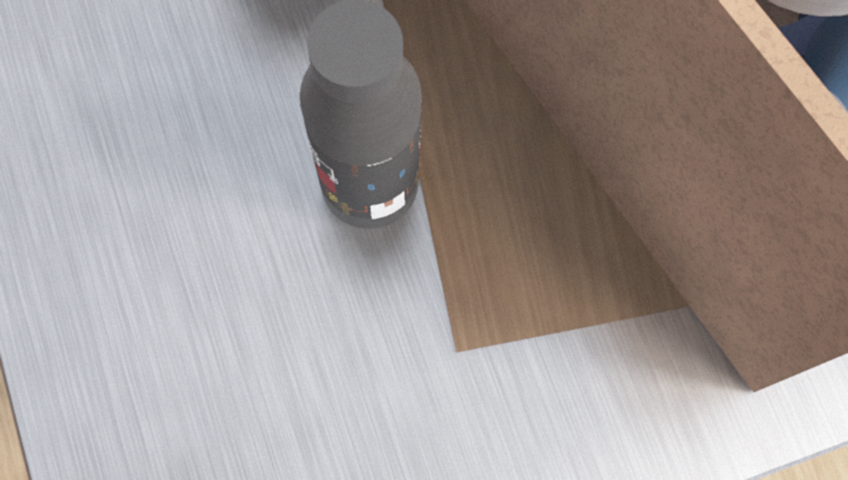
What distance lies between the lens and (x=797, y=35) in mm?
422

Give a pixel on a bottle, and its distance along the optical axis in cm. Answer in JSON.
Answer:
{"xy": [362, 114], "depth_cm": 34.6}

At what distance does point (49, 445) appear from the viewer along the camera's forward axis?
425mm

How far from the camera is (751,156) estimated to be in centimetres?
32.5

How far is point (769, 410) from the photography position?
43.3 cm

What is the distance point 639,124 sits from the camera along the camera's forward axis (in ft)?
1.267

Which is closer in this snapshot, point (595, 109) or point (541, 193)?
point (595, 109)

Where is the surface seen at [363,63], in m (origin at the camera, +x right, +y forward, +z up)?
(-0.019, 0.327, 0.055)

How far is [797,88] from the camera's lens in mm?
286

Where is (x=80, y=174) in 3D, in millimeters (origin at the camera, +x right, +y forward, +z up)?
(-149, 457, 28)

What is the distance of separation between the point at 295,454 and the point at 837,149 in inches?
9.60

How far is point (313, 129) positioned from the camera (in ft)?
1.191

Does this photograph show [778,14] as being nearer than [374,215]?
No

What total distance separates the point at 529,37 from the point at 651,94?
0.285 feet

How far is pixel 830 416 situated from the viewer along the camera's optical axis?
433mm

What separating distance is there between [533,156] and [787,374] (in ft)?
0.461

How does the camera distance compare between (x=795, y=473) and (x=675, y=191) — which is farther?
(x=795, y=473)

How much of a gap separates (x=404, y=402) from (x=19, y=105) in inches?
8.45
